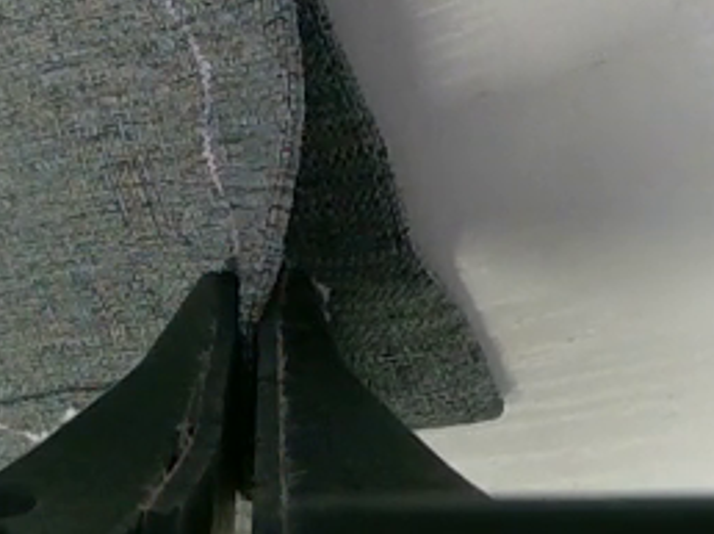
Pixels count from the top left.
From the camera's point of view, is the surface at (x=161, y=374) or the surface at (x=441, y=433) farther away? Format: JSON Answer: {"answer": "surface at (x=441, y=433)"}
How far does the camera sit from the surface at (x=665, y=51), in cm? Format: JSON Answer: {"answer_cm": 13.9}
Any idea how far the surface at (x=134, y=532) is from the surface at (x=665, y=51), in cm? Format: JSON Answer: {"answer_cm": 10.1}
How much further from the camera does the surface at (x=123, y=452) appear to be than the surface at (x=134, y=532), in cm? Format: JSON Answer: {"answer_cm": 2.0}
